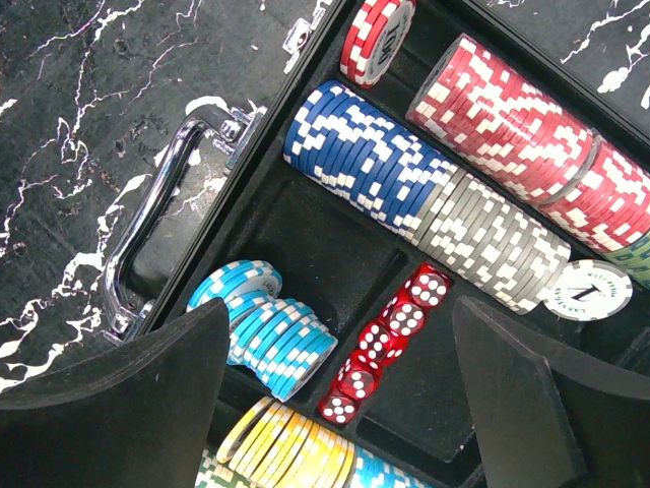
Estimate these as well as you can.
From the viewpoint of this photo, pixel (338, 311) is 0.229 m away.
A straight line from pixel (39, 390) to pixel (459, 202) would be 0.151 m long.
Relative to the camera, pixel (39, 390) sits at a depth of 0.075 m.
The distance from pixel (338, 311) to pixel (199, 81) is 0.131 m.
